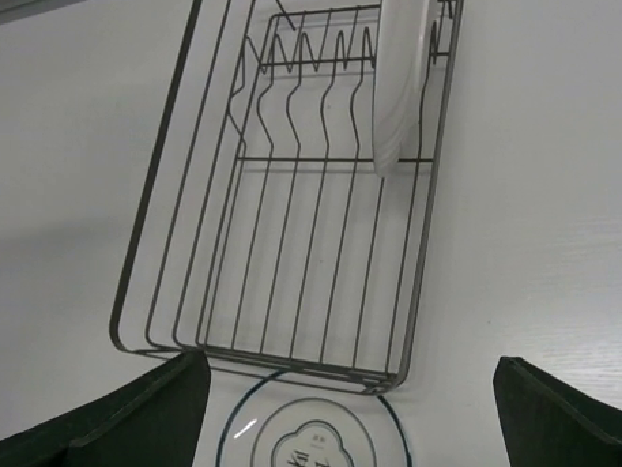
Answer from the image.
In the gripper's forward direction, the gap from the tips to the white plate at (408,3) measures 28.0cm.
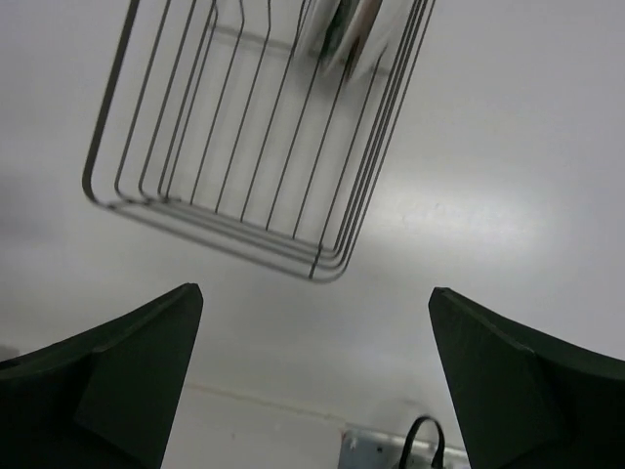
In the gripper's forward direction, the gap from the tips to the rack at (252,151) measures 28.1cm.
